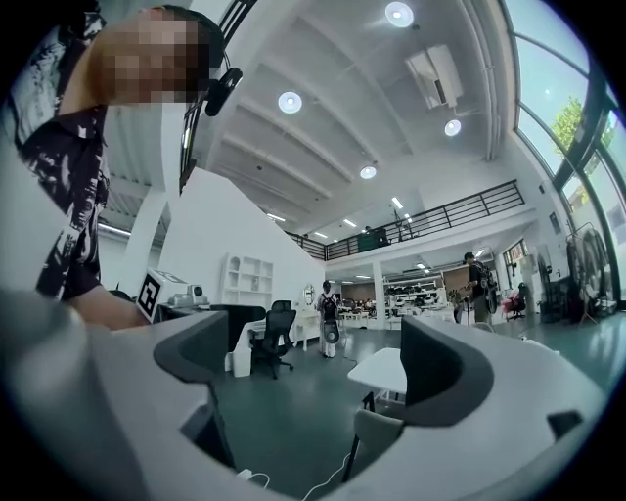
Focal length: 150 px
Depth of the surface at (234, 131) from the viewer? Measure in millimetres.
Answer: About 4094 millimetres
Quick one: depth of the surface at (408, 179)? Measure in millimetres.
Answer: About 5248 millimetres
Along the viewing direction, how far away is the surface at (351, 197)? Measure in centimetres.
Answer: About 701.8 centimetres
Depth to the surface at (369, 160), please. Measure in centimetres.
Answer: About 552.2 centimetres
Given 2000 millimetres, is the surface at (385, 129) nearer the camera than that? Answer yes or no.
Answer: No
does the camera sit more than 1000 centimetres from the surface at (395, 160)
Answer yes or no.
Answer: No
